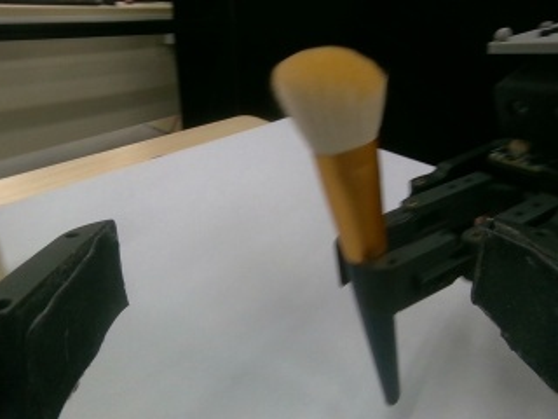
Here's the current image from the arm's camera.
Prompt: distance from the spot at pixel (382, 294) to the spot at pixel (35, 224), in cm? Leave out the unit.
Response: 32.5

Prompt: dist the spot at pixel (103, 105) to the spot at pixel (220, 98), in cm? Leave out the unit.
Response: 52.4

Prompt: need distance the spot at pixel (290, 171) to the spot at pixel (11, 81)
[cm] Leave out the unit.
Response: 127.3

Prompt: Which has more distance from the camera: the spot at pixel (11, 81) or the spot at pixel (382, 294)?
Response: spot at pixel (11, 81)

Prompt: distance from camera to the spot at pixel (220, 98), in cm? Leave out the unit.
Response: 147.2

Prompt: Camera-to-spot at pixel (258, 227) range, in cm? Leave out the unit.
Response: 37.2

Prompt: Give me the range from the camera to the spot at pixel (103, 105). [cm] Leave out the unit.
Response: 156.5

Prompt: What depth would a depth sensor at the camera report for the spot at pixel (290, 171), in cm? Leave out the unit.
Response: 48.7

